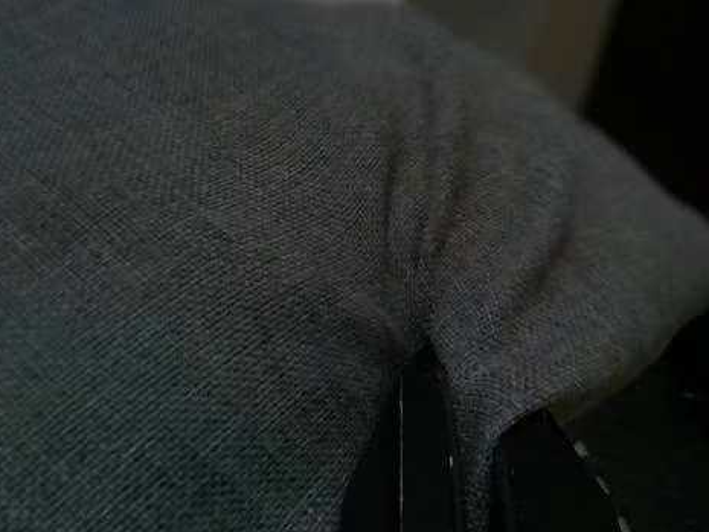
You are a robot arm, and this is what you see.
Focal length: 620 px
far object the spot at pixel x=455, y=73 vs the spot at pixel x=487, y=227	The spot at pixel x=455, y=73
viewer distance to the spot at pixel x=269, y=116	4.5 in
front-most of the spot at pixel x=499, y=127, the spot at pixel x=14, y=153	The spot at pixel x=14, y=153
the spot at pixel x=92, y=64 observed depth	4.5 in
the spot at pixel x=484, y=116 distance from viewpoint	5.3 in
